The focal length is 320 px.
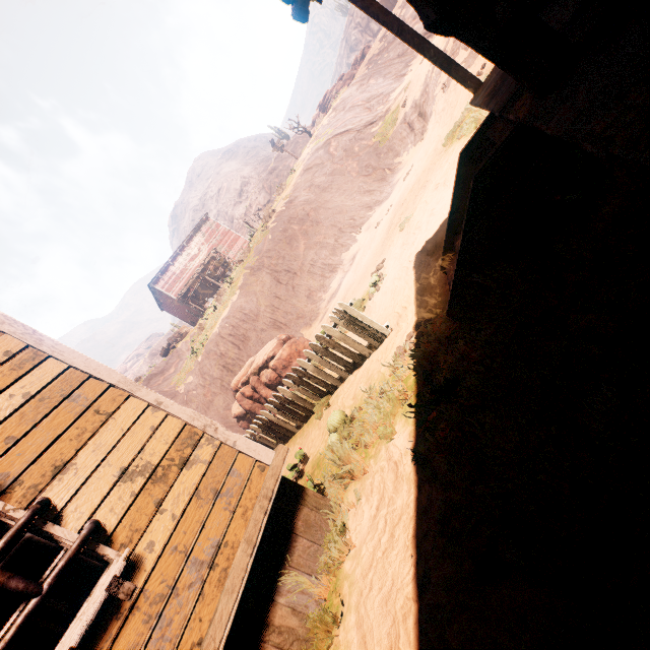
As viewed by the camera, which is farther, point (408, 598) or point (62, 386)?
point (62, 386)

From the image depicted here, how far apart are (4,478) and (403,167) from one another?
61.5 feet

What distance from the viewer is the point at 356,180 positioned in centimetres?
1933

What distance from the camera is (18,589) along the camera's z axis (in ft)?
6.98

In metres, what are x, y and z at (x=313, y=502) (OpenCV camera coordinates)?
(-0.13, 2.02, 3.71)

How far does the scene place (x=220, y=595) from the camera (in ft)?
8.80

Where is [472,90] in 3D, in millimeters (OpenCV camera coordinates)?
(2078, -3292, 4570)

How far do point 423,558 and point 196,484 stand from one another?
2112 mm

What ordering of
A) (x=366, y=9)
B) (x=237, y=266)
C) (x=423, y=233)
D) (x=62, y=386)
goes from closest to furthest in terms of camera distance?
1. (x=62, y=386)
2. (x=366, y=9)
3. (x=423, y=233)
4. (x=237, y=266)

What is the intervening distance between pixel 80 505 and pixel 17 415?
99cm

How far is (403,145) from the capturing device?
704 inches

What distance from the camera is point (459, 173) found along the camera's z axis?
386 cm

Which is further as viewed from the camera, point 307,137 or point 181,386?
point 307,137

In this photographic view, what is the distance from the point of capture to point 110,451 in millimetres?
2994

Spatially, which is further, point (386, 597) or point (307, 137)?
point (307, 137)

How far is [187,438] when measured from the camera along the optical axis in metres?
3.40

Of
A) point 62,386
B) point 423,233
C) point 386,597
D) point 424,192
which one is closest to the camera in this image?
point 386,597

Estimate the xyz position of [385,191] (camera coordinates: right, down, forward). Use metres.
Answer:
(3.25, -7.18, 17.47)

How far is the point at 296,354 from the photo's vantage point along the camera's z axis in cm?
1121

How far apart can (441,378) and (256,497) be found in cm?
226

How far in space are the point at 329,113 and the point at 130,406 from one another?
2927cm

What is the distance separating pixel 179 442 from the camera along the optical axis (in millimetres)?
3338

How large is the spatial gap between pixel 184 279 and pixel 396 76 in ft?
84.5
